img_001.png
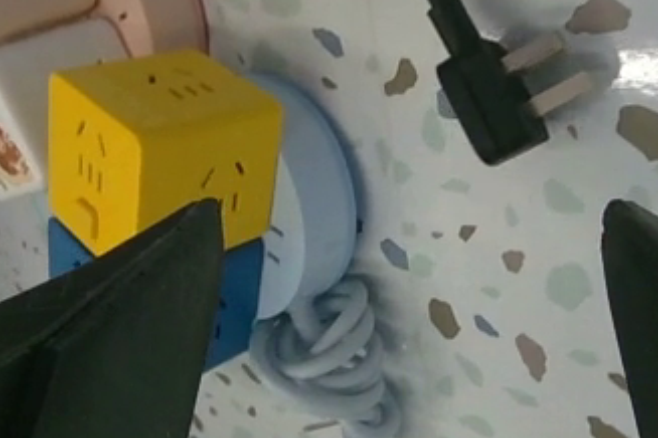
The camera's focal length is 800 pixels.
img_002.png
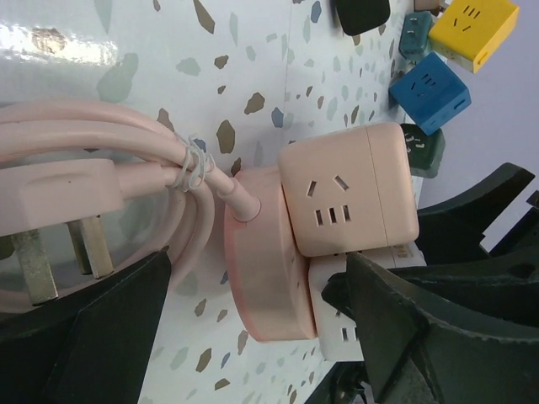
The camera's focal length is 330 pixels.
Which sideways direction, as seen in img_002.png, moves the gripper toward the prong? left
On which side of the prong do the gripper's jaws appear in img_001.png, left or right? left
